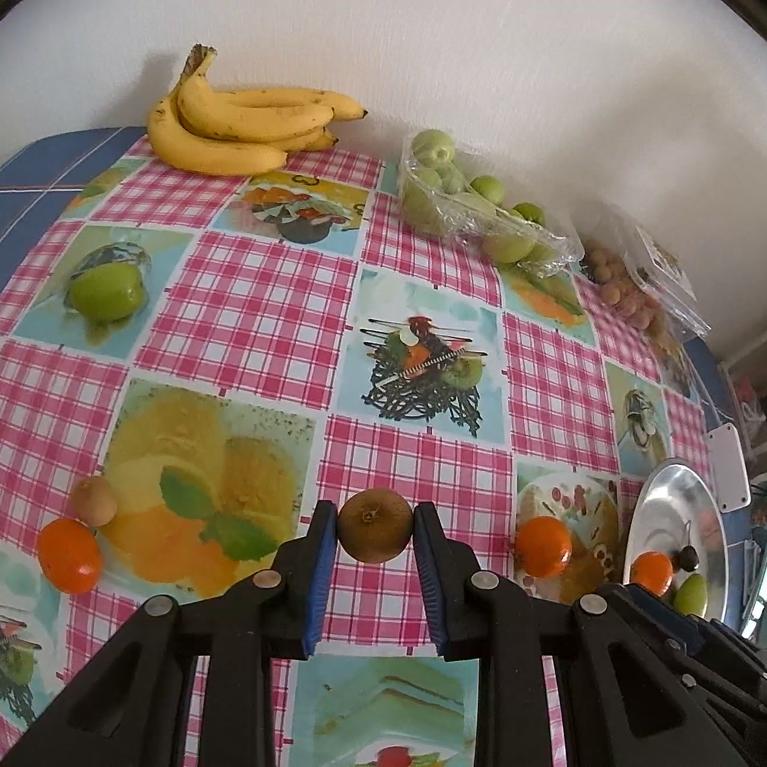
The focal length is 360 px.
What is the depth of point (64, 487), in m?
0.143
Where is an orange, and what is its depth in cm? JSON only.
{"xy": [543, 541], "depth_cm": 17.8}
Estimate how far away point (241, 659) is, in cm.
5.3
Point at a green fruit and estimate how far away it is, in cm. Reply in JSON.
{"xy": [107, 291], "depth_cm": 16.6}
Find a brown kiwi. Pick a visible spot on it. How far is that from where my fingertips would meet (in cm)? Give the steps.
Where the fingertips would meet: at (370, 509), depth ≈ 13.1 cm
Brown kiwi: at (376, 520), depth ≈ 11.2 cm
Forward = object depth - fingertip depth = 11.2 - 13.1 = -1.9 cm
Right of the fingertips ≈ 0.2 cm
Down from the fingertips ≈ -0.1 cm
Total distance = √(forward² + right² + down²) = √((-1.9)² + 0.2² + (-0.1)²) = 1.9 cm
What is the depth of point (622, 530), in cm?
23.5
